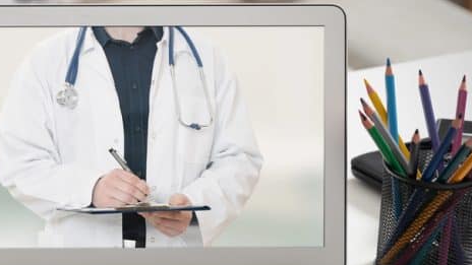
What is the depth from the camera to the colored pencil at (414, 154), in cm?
92.7
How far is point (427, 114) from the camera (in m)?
0.94
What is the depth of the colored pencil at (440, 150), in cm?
90.9
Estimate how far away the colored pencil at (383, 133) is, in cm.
93.7
